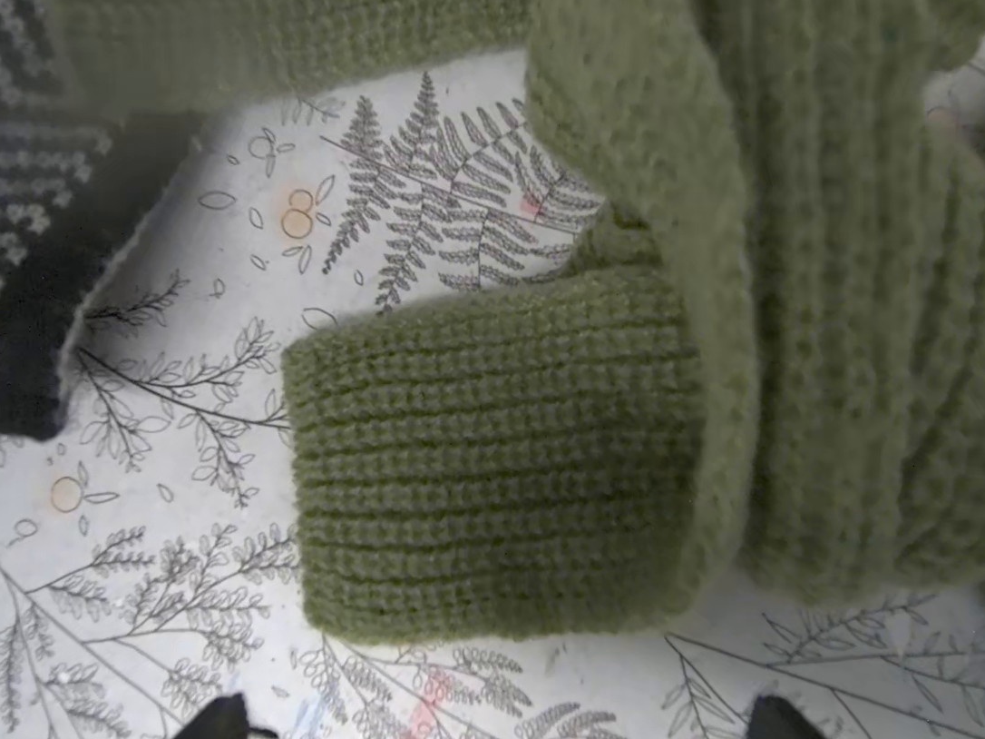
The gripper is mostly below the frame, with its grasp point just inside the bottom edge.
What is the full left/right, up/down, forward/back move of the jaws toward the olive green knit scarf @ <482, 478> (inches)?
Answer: left: 0.2 inches, up: 0.2 inches and forward: 2.3 inches
